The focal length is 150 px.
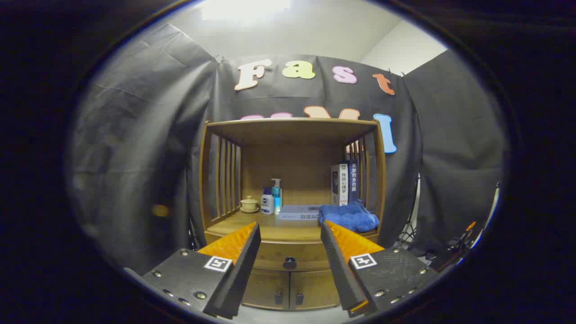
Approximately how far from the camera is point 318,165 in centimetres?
72.1

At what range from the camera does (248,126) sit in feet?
1.479

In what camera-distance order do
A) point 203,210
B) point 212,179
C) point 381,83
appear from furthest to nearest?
point 381,83, point 212,179, point 203,210

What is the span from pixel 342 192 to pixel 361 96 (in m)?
0.913

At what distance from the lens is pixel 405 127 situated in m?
0.897

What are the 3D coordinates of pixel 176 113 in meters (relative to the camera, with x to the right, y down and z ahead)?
(-0.630, -0.343, 0.571)

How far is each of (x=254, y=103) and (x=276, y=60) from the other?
0.607 meters

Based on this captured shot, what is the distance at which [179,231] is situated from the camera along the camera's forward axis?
0.580 m

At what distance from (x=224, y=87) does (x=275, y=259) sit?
1.241 meters

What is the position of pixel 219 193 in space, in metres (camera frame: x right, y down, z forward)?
(-0.272, 0.111, 0.504)

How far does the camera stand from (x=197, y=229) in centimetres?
67.3

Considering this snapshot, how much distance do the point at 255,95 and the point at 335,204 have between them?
938mm

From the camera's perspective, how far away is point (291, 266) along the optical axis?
32.3cm

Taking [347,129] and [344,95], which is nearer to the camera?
[347,129]

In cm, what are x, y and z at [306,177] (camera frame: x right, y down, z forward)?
(7.3, 5.6, 71.6)

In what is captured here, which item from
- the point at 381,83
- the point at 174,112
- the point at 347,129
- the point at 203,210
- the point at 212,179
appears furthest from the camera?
the point at 381,83

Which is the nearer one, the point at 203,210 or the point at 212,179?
the point at 203,210

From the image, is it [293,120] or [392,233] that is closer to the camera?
[293,120]

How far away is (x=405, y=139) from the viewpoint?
88.1cm

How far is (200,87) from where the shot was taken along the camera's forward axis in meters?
0.735

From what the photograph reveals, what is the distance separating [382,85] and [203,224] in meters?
1.685

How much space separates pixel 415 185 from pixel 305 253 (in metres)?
1.085

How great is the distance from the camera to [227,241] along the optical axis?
0.093 meters
